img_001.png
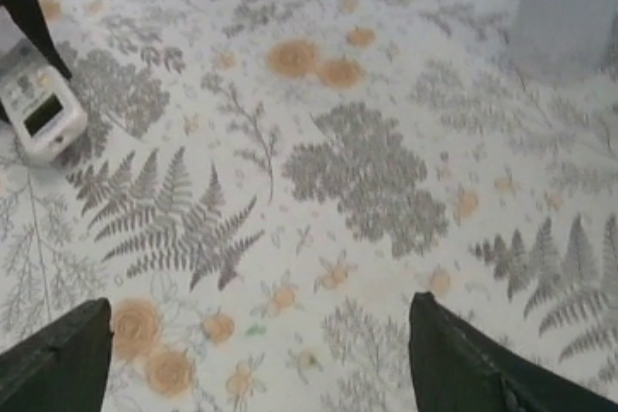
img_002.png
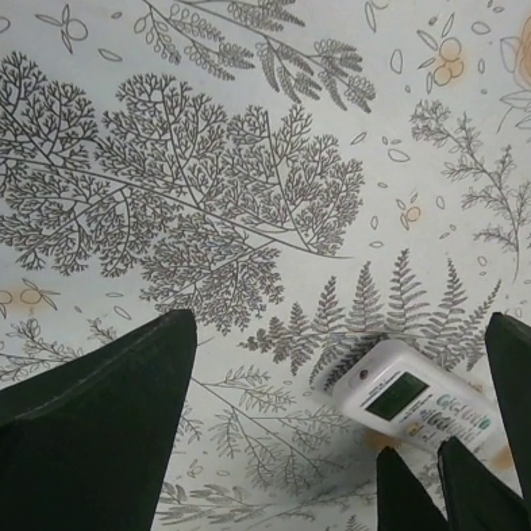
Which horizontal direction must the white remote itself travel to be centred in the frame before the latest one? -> right
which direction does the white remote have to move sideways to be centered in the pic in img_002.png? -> left
